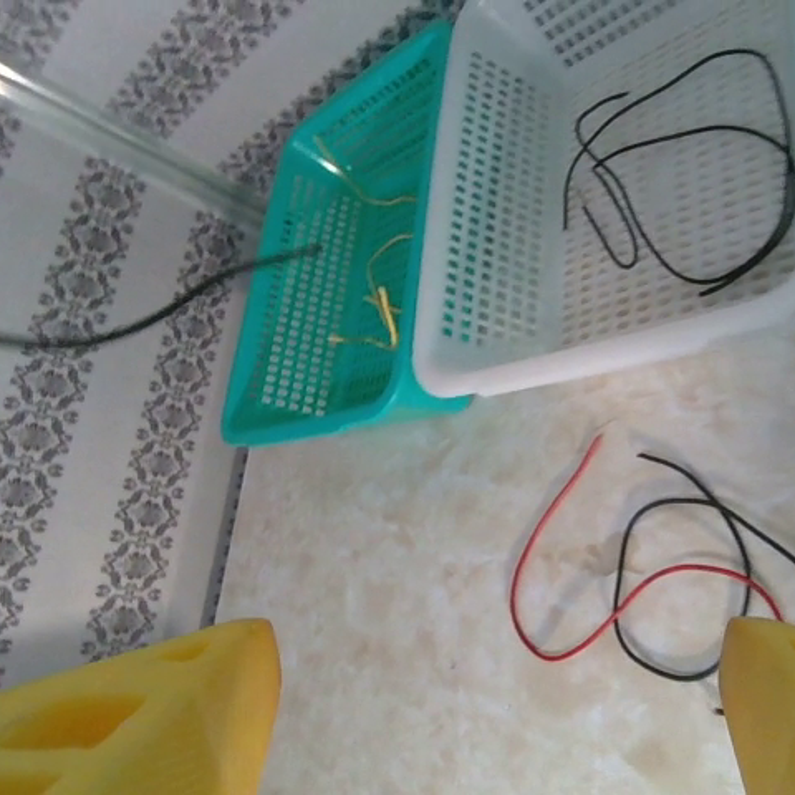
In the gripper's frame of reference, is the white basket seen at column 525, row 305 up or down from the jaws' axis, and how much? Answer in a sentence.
The gripper's vertical error to the white basket seen at column 525, row 305, expressed in its own frame, is 2.9 inches down.

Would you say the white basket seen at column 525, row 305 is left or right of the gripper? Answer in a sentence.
Compared with the jaws, the white basket seen at column 525, row 305 is off to the right.

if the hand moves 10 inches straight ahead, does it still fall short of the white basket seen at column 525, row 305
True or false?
true

